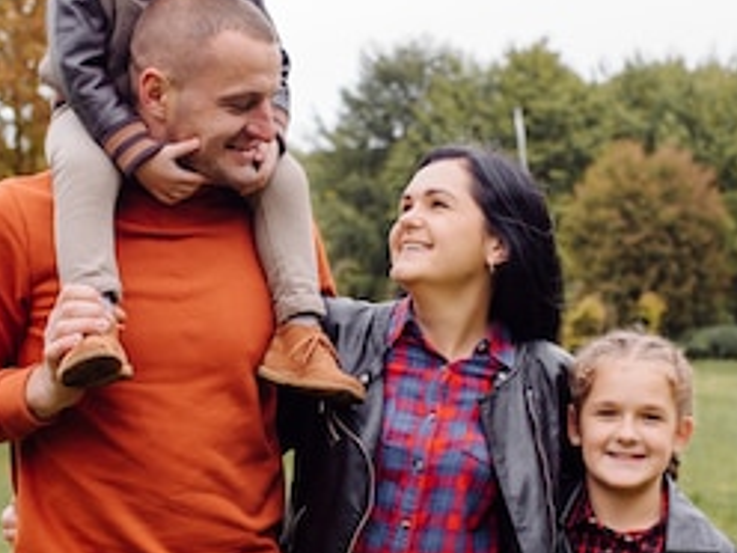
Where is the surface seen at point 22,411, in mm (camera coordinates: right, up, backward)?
(-590, -231, -2439)

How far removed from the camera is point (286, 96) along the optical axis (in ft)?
9.41

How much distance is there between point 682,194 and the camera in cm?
4799

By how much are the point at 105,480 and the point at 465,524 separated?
68cm

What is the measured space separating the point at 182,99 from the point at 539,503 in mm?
996

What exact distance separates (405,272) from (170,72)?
589 mm

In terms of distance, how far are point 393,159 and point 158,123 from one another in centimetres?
5026

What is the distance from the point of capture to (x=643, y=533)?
9.42 ft

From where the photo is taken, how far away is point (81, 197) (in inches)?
99.4

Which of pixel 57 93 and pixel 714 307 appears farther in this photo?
pixel 714 307

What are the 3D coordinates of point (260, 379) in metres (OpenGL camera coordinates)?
(-0.20, -0.19, -2.65)

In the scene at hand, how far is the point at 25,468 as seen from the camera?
2638 mm

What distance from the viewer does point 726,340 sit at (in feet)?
178

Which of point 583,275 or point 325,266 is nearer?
point 325,266

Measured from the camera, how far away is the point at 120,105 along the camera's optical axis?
2.64 m

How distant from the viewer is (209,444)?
2576 mm

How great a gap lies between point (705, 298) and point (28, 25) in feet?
121

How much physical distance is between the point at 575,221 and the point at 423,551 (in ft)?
152

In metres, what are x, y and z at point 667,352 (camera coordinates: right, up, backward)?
(0.62, -0.16, -2.98)

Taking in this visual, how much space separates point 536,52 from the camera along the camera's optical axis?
5461cm

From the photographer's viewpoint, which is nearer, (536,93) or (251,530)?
(251,530)
